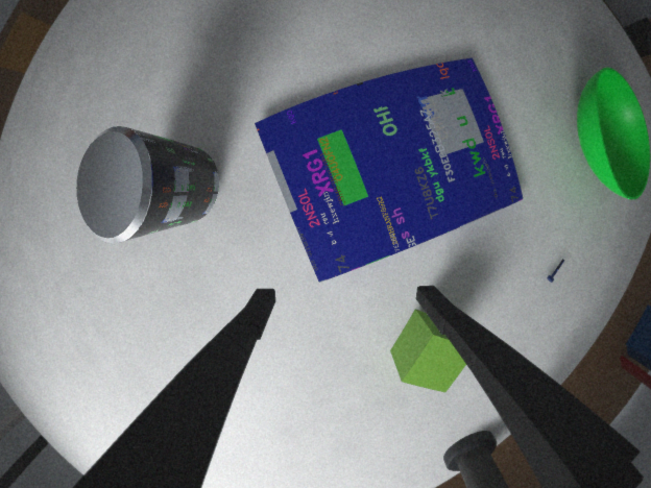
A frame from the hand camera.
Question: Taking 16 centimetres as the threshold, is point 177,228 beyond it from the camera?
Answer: yes

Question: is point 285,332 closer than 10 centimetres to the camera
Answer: no

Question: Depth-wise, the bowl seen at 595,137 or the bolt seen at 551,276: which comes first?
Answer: Closer: the bowl

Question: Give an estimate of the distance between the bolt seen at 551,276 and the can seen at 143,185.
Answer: 39.1 centimetres

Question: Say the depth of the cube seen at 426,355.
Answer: Depth: 20.3 centimetres.

